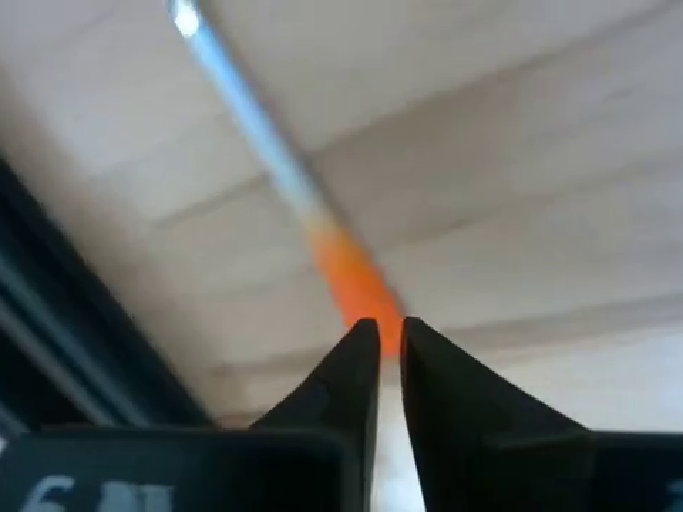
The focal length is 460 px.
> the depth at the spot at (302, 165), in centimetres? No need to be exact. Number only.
11
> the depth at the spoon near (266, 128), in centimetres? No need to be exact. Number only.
10
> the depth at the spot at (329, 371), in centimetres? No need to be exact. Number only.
8
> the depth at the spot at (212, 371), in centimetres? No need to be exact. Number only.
15
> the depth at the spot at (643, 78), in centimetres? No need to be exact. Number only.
9
